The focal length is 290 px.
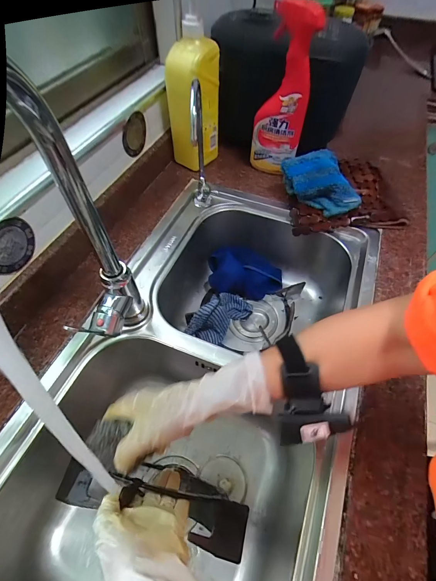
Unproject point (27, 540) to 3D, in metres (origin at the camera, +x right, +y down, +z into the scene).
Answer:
(-0.251, 0.330, 0.385)

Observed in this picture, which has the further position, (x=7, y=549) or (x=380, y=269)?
(x=380, y=269)

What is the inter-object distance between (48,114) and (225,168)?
0.476 metres

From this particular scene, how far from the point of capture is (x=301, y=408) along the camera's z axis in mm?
290

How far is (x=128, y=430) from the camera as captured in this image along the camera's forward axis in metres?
0.314

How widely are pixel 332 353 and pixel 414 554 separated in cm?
22.1

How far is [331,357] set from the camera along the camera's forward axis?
269mm

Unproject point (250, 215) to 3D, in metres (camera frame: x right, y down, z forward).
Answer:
(0.068, -0.156, 0.604)

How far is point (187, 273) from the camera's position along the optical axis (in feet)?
2.099

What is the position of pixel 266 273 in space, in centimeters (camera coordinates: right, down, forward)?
(11.1, -3.9, 66.5)

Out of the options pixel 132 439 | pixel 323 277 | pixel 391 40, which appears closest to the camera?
pixel 132 439

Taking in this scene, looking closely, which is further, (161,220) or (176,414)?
(161,220)

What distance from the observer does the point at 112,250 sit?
1.126 ft

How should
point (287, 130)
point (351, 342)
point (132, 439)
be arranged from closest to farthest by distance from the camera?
point (351, 342), point (132, 439), point (287, 130)

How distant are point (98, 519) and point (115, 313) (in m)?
0.216

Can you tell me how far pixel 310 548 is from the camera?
30.3cm

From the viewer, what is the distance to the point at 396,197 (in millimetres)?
589

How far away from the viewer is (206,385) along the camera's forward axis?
29.7 cm

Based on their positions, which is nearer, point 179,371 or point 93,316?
point 93,316

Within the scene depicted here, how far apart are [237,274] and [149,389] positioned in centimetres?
29.1

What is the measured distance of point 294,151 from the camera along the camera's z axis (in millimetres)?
592

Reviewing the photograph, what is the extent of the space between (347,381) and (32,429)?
38.3 cm

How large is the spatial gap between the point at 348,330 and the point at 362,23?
104.9cm
